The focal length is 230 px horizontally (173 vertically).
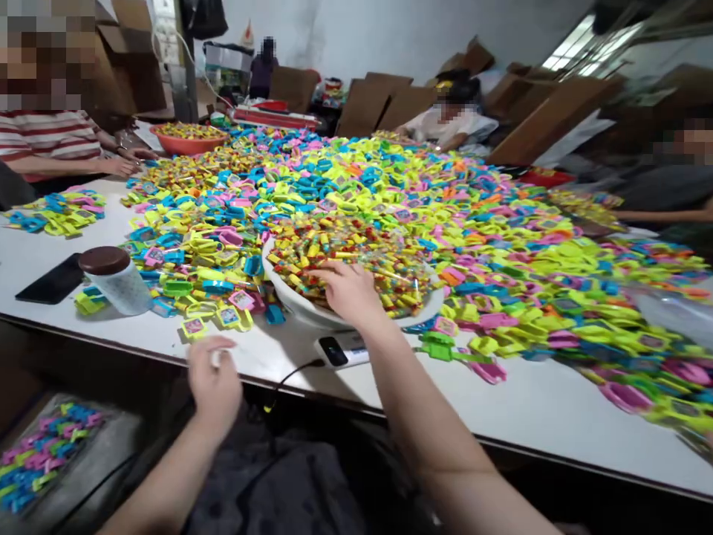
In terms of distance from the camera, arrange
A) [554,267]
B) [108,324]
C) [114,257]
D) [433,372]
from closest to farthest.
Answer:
1. [114,257]
2. [108,324]
3. [433,372]
4. [554,267]

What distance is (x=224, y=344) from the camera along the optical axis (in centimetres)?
24.3

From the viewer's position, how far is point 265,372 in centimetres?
36.9

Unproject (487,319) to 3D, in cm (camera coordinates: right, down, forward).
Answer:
(26.6, 15.3, 66.9)

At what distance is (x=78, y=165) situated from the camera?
0.527 meters

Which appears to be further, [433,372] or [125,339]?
[433,372]

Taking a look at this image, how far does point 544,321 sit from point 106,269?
0.853m

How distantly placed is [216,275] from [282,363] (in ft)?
0.804

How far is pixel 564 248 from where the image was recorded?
3.408ft

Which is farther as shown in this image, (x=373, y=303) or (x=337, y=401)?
(x=337, y=401)

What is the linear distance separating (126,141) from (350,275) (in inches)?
70.75

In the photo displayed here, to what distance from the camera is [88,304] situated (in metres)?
0.276

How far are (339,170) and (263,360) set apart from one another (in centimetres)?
69.7

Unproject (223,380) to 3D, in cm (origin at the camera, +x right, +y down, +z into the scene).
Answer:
(-14.4, 17.1, 22.8)

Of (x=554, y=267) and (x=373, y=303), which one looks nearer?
(x=373, y=303)

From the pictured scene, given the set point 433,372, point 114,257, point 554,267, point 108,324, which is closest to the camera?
point 114,257

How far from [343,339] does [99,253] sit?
445mm

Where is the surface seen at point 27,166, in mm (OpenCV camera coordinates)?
(-1044, -455, 415)

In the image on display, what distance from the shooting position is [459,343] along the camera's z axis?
0.625m

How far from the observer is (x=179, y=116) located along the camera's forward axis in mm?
970

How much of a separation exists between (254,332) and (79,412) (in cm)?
71.2

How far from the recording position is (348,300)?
33.3 cm

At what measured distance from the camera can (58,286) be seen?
0.911 feet
